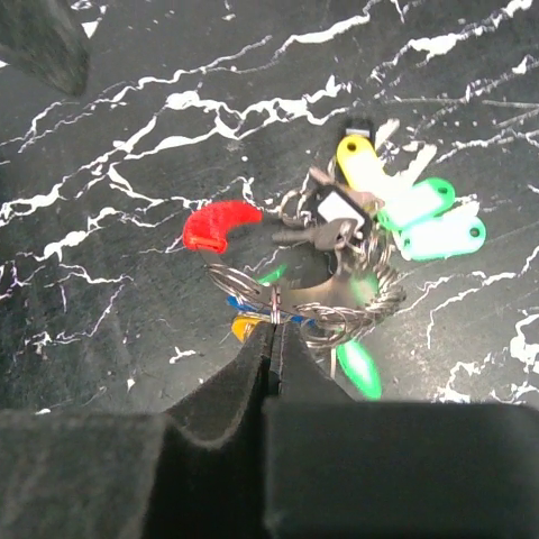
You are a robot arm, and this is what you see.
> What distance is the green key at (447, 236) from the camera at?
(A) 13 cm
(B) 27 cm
B
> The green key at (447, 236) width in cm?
2 cm.
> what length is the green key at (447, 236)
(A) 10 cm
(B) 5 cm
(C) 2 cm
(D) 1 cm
B
